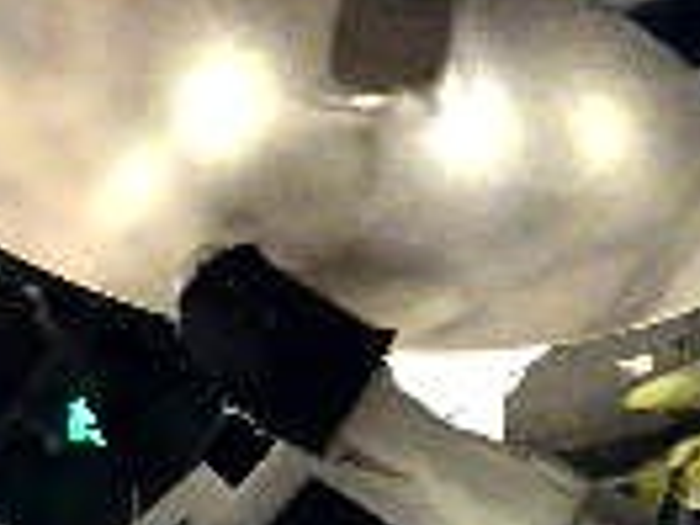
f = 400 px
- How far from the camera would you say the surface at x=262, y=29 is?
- 0.064 m
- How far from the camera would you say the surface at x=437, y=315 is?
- 0.133 m
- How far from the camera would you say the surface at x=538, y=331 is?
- 0.139 m
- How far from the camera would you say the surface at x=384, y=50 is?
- 0.067 m
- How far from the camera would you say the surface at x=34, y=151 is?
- 0.093 m
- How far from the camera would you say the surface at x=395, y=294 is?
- 0.125 m
